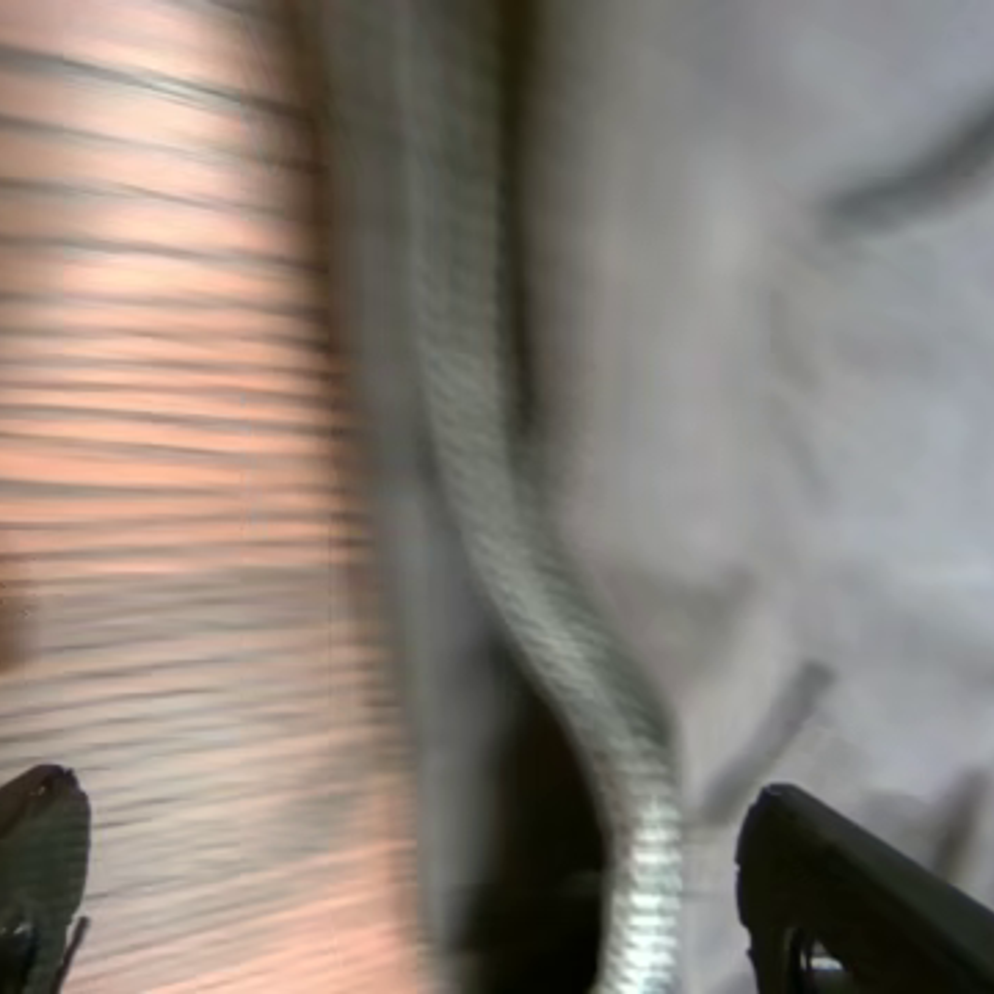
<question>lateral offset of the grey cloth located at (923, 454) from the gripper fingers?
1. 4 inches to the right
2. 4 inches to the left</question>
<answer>1</answer>
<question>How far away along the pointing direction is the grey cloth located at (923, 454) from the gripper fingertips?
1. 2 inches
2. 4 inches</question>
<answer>2</answer>
